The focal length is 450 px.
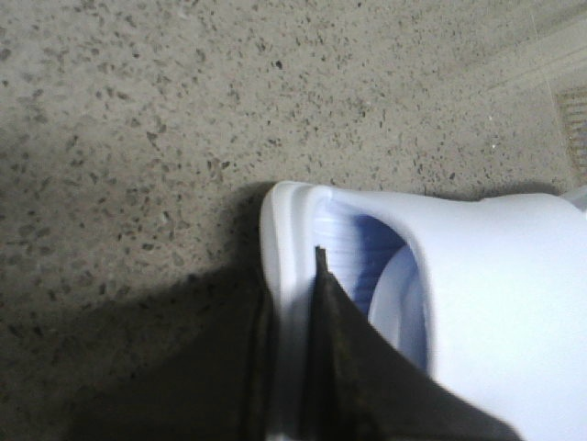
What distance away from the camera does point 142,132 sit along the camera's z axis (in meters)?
0.122

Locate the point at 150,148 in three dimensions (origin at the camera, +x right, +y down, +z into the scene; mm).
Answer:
(-39, -14, 123)

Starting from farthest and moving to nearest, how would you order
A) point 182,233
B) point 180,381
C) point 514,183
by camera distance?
point 514,183, point 182,233, point 180,381

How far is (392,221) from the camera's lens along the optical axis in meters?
0.150

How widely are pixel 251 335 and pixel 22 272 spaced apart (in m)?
0.053

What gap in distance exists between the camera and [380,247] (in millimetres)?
162

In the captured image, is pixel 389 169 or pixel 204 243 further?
pixel 389 169

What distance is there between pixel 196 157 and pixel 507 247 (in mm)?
120

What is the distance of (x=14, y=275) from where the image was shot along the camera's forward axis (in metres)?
0.096

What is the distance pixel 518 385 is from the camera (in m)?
0.162

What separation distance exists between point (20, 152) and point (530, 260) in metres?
0.172

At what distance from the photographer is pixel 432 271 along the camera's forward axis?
147 mm

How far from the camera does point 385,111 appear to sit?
198 millimetres

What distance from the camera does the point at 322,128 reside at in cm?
16.9

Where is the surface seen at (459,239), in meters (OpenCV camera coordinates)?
(0.058, 0.014, 0.159)

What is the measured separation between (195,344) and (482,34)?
0.277 meters

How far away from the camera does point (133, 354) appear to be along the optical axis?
10.8cm

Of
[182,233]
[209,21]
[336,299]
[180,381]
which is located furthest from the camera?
[209,21]

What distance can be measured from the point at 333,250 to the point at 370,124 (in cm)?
6.2

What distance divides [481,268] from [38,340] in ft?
0.445

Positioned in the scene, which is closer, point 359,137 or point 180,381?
point 180,381

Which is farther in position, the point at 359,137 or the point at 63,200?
the point at 359,137

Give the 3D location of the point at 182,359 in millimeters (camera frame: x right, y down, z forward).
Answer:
(-18, 26, 75)
